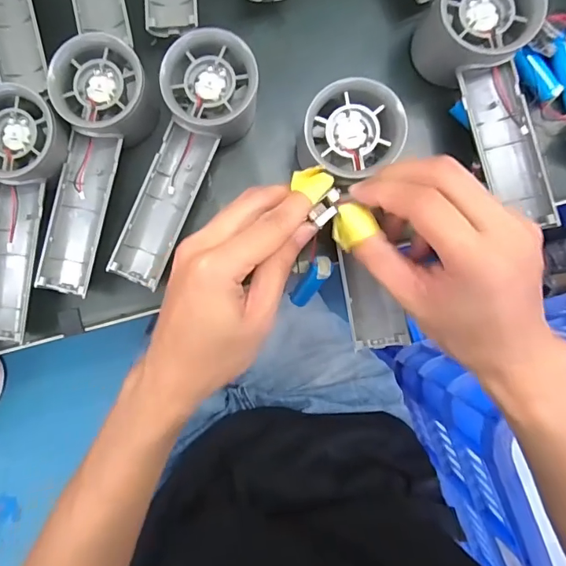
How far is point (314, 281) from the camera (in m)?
0.30
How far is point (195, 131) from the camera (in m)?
0.27
